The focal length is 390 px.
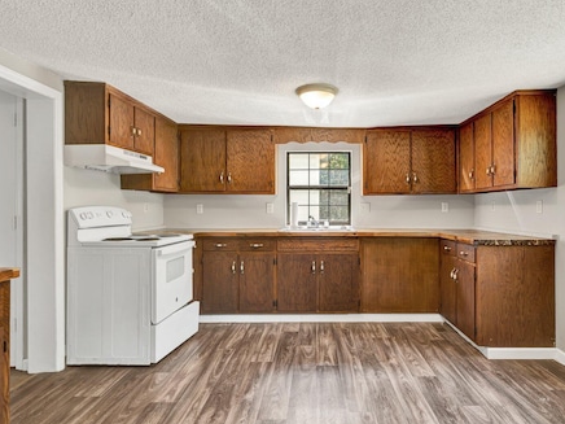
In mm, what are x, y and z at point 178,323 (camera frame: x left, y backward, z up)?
(878, -3489, -954)

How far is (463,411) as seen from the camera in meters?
2.24

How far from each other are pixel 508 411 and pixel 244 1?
8.67 ft

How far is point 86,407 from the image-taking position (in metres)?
2.51

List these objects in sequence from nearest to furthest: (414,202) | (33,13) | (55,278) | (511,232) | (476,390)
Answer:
(33,13), (476,390), (55,278), (511,232), (414,202)

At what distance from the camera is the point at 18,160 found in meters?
3.04

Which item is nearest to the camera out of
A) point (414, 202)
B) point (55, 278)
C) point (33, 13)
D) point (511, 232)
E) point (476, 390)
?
point (33, 13)

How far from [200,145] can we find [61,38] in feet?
7.39

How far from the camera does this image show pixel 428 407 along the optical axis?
90.7 inches

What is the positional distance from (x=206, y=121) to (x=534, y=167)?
3201mm

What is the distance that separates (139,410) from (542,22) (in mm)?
3094

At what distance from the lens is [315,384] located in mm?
2680

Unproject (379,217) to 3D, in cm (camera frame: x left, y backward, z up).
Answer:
(-119, -471, -6)

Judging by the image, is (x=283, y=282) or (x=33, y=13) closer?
(x=33, y=13)

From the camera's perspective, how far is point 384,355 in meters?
3.16

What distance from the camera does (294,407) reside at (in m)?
2.38

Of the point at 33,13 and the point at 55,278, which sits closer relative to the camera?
the point at 33,13

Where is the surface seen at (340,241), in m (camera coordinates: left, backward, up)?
(-0.63, -4.15, -0.32)

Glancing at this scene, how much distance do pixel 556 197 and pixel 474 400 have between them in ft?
5.68

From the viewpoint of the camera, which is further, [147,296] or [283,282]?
[283,282]

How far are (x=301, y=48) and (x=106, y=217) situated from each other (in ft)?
7.08

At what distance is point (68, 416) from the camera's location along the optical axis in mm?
2413

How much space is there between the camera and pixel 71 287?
10.3 feet
